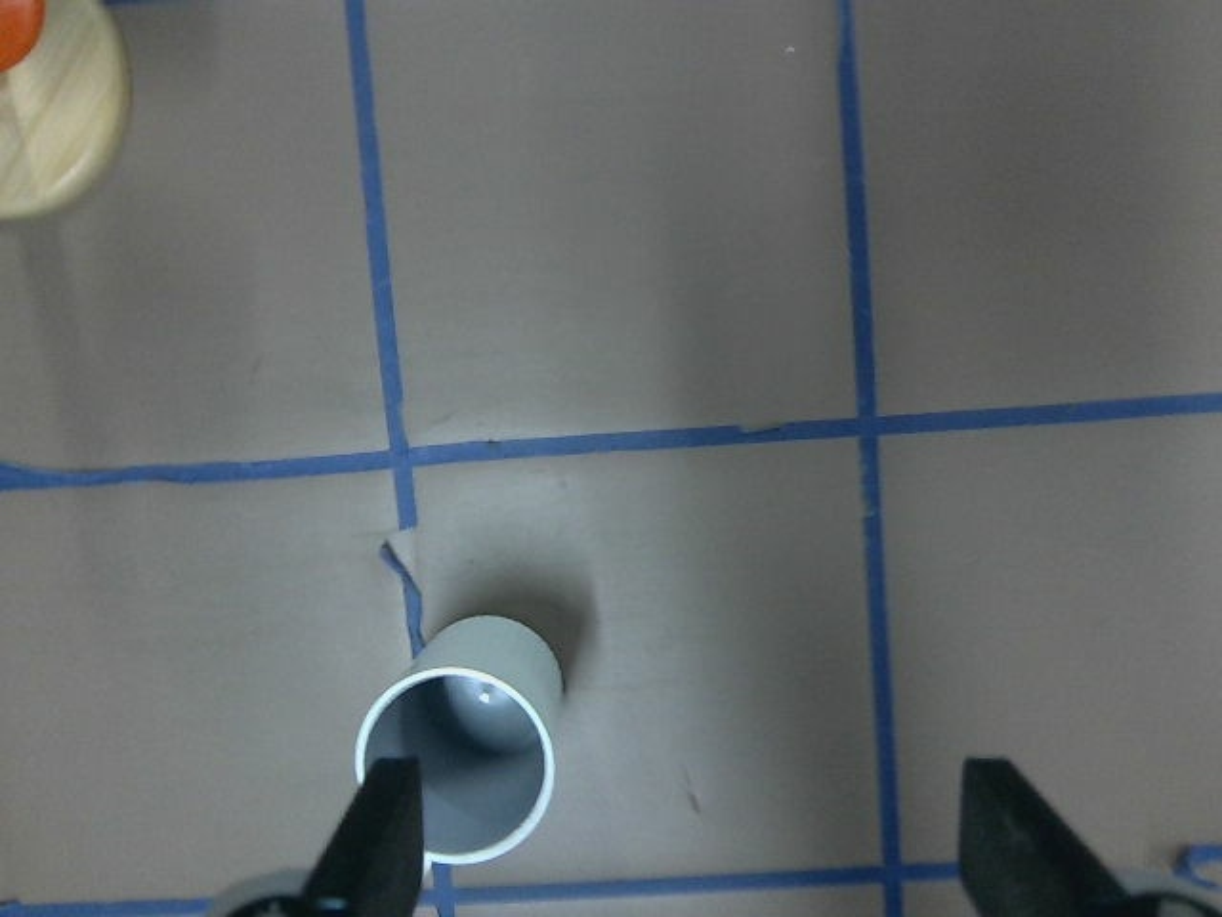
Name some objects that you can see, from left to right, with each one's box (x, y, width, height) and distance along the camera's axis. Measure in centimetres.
1. round wooden object: [0, 0, 130, 220], 42.2 cm
2. white cup: [355, 617, 206, 250], 46.2 cm

